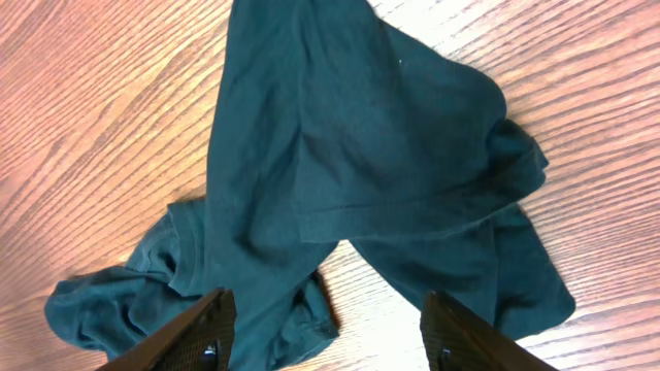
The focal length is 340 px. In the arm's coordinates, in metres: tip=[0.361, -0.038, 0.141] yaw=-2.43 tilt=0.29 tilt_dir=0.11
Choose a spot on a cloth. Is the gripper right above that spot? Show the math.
Cloth: pixel (369, 153)
Spot straight below the gripper: (377, 185)
Error right in the picture ~ -0.006 m
Error up in the picture ~ 0.020 m
Picture right, in the arm's axes = (cos(yaw), sin(yaw)) = (cos(-2.43), sin(-2.43)) = (-0.757, -0.653)
Picture up, in the arm's axes = (-sin(yaw), cos(yaw)) = (0.653, -0.757)
Move = error right * picture right + error up * picture up = -0.006 * (-0.757, -0.653) + 0.020 * (0.653, -0.757) = (0.018, -0.011) m
New position = tip + move = (0.361, -0.038) + (0.018, -0.011) = (0.379, -0.049) m
Length of the move = sqrt(0.018**2 + (-0.011)**2) = 0.021 m
Lined up (within 0.02 m)? 0.021 >= 0.02, so no
